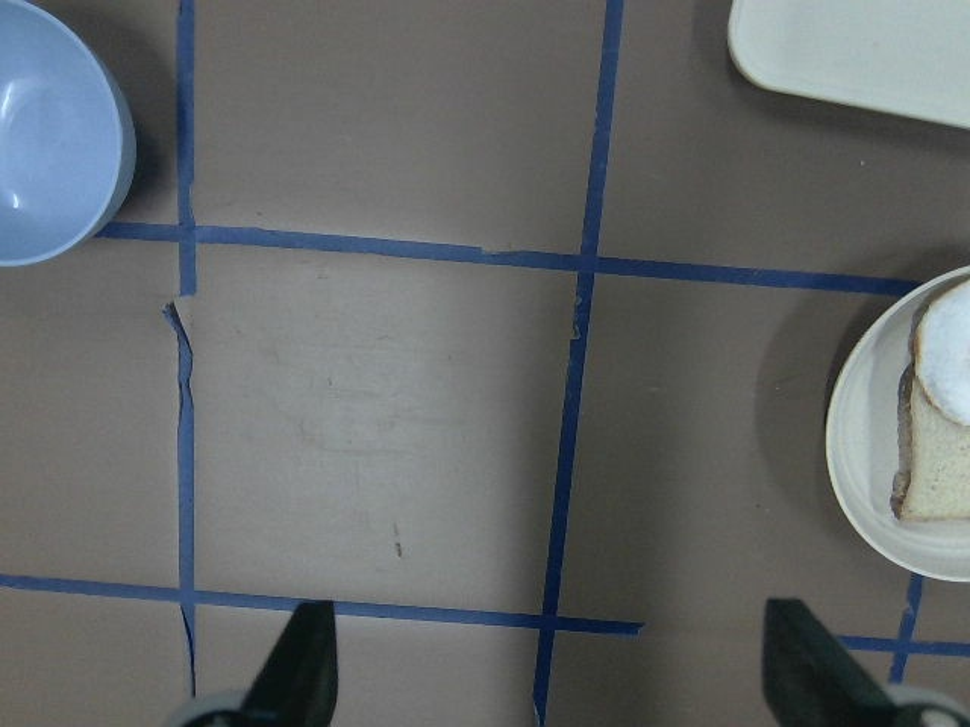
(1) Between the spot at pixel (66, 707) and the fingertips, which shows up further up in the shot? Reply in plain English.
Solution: In the shot, the fingertips appear further up.
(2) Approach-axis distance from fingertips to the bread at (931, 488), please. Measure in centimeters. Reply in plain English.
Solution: The fingertips would come level with the bread at (931, 488) after a forward move of 27.0 cm.
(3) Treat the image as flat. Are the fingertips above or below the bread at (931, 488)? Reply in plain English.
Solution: The fingertips appear below the bread at (931, 488) in the image.
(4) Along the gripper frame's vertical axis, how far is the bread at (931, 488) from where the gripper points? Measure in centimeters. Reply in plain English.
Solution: The gripper's vertical error to the bread at (931, 488), expressed in its own frame, is 4.8 cm down.
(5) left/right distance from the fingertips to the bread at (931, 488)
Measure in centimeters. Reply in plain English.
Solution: The sideways correction needed to align the end effector with the bread at (931, 488) is 25.8 cm to the right.
